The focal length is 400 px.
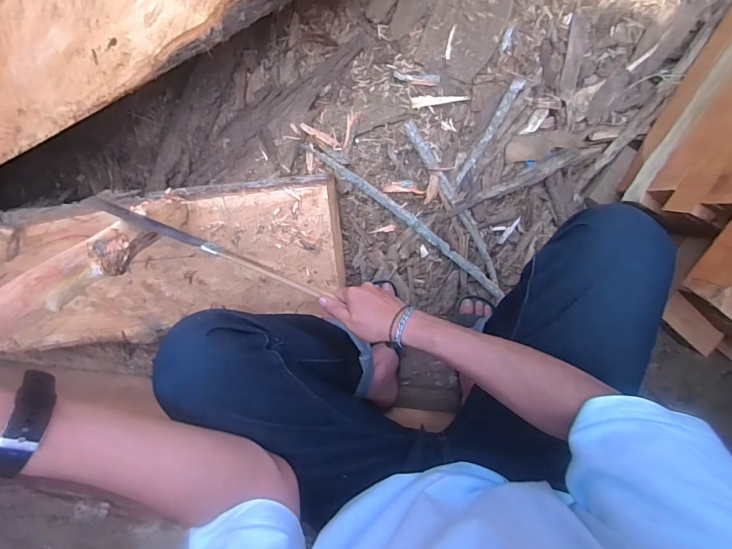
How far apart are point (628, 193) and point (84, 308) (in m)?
1.053

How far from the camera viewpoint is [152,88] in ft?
2.996

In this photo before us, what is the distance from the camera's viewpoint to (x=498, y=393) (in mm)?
464

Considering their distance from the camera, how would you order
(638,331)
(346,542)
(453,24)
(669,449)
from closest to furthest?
1. (669,449)
2. (346,542)
3. (638,331)
4. (453,24)

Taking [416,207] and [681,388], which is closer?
[416,207]

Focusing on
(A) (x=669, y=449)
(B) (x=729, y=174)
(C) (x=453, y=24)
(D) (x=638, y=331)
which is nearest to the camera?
(A) (x=669, y=449)

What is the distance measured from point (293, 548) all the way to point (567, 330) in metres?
0.363

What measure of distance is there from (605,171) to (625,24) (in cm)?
29.1

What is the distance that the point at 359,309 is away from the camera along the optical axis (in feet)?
1.776

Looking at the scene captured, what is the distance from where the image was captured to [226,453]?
14.94 inches

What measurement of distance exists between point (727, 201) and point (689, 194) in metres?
0.084

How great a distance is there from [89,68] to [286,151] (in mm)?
370

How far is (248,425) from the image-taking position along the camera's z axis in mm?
425

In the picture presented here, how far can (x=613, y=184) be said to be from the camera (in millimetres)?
803

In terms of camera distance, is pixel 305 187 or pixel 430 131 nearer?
pixel 305 187

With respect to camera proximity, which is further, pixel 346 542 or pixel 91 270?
pixel 91 270

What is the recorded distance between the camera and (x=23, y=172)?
1.014m

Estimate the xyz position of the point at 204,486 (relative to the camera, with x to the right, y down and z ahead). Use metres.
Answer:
(-0.148, 0.195, 0.365)

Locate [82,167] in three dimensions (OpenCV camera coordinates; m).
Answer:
(-0.698, -0.263, 0.981)

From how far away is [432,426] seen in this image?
0.819 m

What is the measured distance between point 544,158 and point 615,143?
140mm

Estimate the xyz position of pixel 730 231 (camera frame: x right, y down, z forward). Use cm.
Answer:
(44.7, -5.3, 48.8)

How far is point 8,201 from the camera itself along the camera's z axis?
106.4 cm
